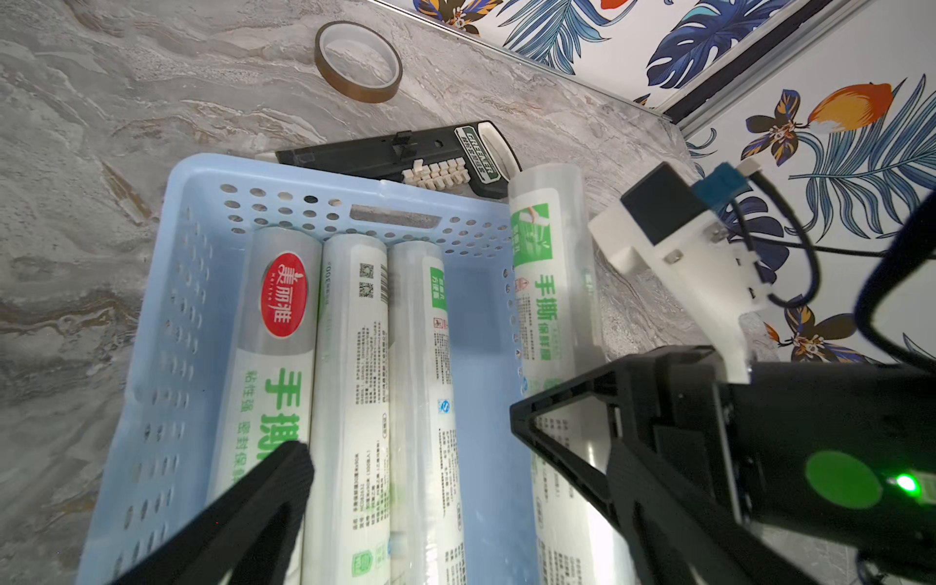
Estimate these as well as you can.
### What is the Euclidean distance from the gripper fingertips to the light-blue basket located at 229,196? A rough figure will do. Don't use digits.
Twenty centimetres

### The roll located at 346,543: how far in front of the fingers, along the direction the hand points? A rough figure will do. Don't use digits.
Four centimetres

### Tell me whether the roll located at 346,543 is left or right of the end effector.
Left

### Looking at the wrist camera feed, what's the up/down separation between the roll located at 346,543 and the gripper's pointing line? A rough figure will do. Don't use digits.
Twelve centimetres down

